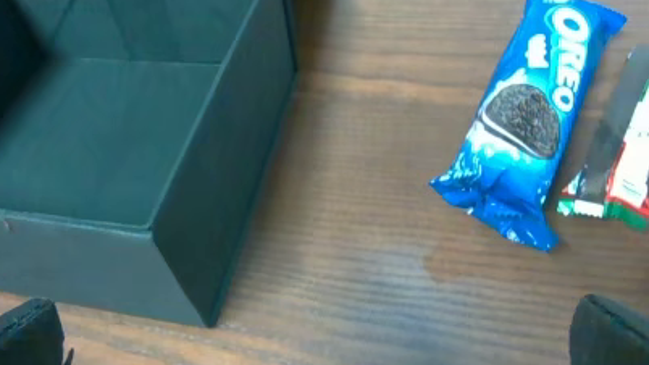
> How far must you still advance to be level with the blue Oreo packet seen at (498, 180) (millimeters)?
128
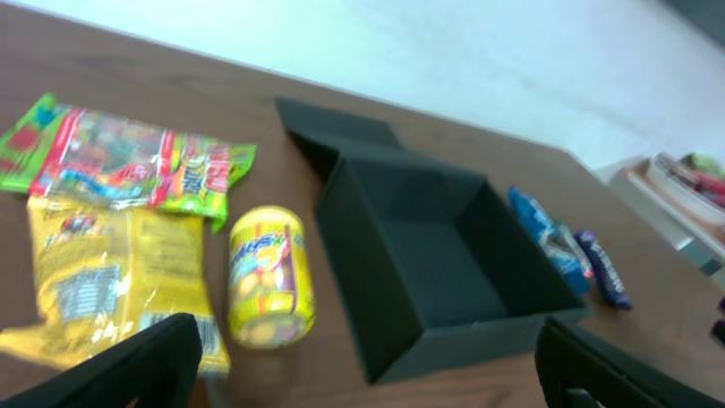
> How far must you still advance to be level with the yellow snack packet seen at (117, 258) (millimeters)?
100
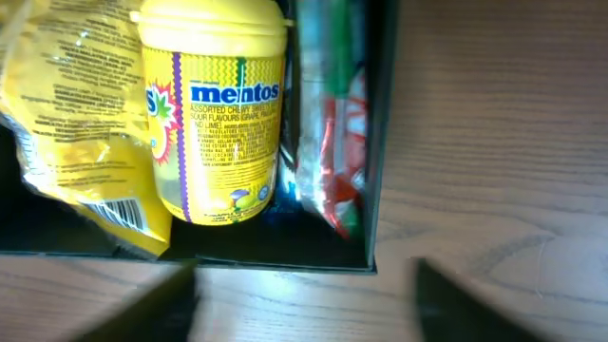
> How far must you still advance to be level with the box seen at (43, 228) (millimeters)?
54
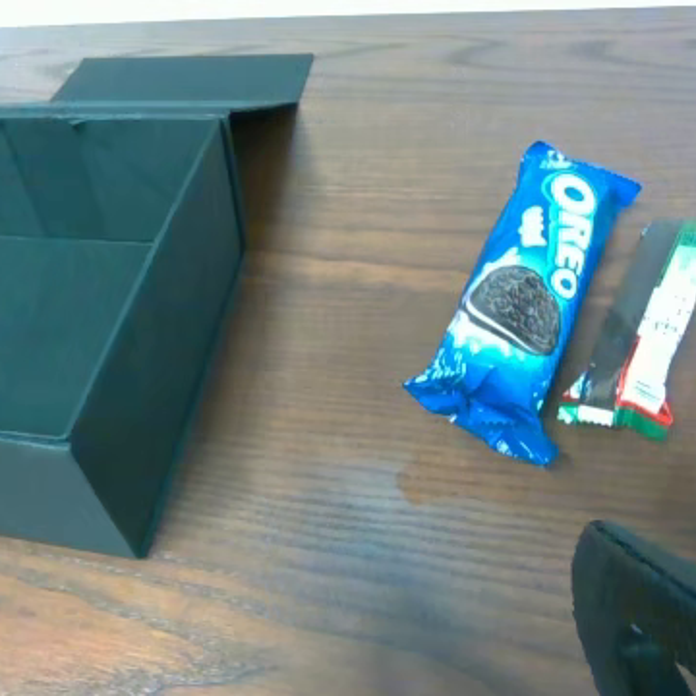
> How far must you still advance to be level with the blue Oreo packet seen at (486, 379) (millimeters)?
128
